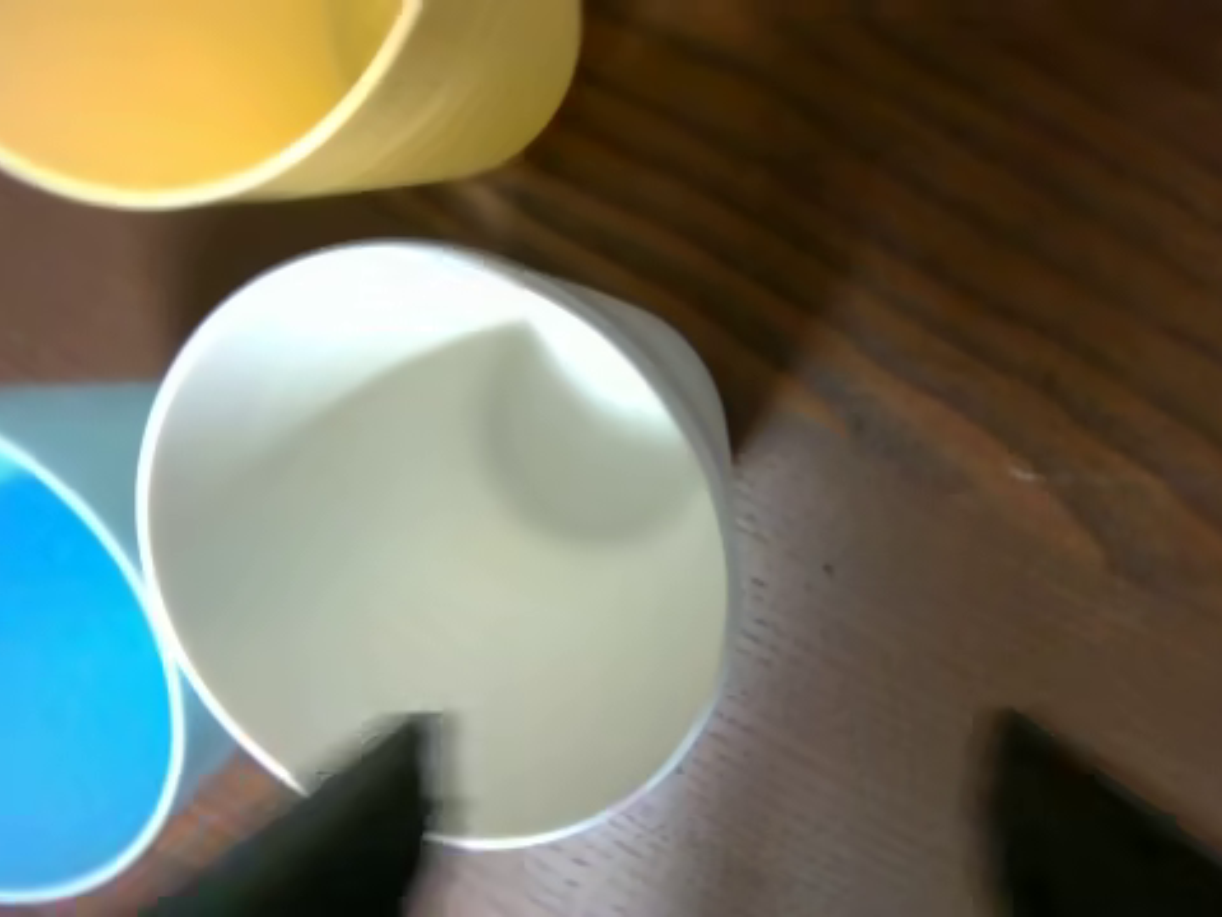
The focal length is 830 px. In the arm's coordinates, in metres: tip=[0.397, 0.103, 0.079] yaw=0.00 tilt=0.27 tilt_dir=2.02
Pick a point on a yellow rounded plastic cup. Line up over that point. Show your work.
Yellow rounded plastic cup: at (154, 103)
Where the gripper would land: (739, 527)
Gap right in the picture ≈ -0.077 m
Gap up in the picture ≈ 0.077 m
Picture right, in the arm's axes = (cos(yaw), sin(yaw)) = (cos(0.00), sin(0.00)) = (1.000, 0.000)
Picture up, in the arm's axes = (-sin(yaw), cos(yaw)) = (0.000, 1.000)
Move = gap right × picture right + gap up × picture up = -0.077 × (1.000, 0.000) + 0.077 × (0.000, 1.000) = (-0.077, 0.077) m
Goal = tip + move = (0.397, 0.103) + (-0.077, 0.077) = (0.320, 0.180) m
Length of the move = √((-0.077)² + 0.077²) = 0.109 m
Already lined up (within 0.02 m)? 0.109 ≥ 0.02, so no
